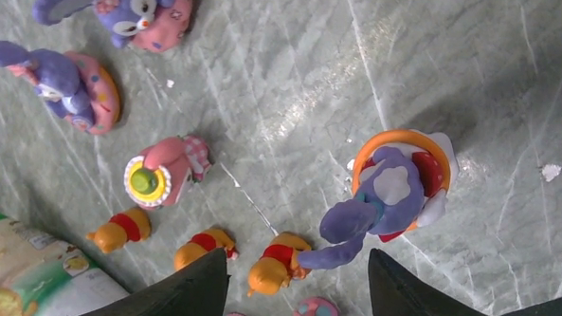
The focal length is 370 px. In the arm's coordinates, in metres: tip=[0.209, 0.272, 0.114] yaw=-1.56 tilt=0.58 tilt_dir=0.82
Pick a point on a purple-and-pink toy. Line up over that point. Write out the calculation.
Purple-and-pink toy: pixel (148, 18)
Going straight down, the gripper lands at: (297, 259)
Error right in the image: about -0.122 m
Error up in the image: about 0.086 m
Image right, in the arm's axes = (cos(yaw), sin(yaw)) = (cos(-1.56), sin(-1.56)) = (0.011, -1.000)
Image up, in the arm's axes = (-sin(yaw), cos(yaw)) = (1.000, 0.011)
Move = error right * image right + error up * image up = -0.122 * (0.011, -1.000) + 0.086 * (1.000, 0.011) = (0.085, 0.123) m
Goal = tip + move = (0.209, 0.272) + (0.085, 0.123) = (0.294, 0.395) m
Distance to move = sqrt(0.085^2 + 0.123^2) = 0.150 m
Lined up before the move (within 0.02 m)? 0.150 >= 0.02, so no
